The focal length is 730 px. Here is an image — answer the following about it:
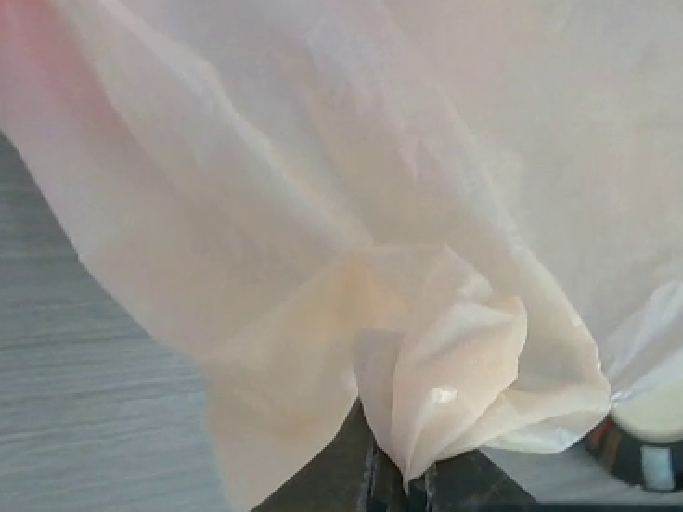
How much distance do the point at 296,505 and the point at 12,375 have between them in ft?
0.98

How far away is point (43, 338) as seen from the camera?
350 mm

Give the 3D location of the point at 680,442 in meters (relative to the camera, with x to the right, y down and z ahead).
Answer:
(0.236, 0.130, 0.480)

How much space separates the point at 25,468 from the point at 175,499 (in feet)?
0.23

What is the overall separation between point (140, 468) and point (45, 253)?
113 millimetres

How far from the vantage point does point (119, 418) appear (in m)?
0.36

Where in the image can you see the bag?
(474, 132)

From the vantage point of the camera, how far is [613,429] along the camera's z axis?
0.46 metres

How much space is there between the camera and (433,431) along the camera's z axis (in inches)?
4.16

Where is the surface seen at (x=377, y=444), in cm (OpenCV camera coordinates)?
(0.5, 2.8, 10.7)

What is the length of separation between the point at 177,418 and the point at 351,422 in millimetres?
273

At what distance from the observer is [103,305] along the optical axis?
0.36m

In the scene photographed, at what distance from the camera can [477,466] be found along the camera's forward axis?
9.4cm

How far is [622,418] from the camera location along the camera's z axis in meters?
0.46

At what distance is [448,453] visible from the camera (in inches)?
3.92
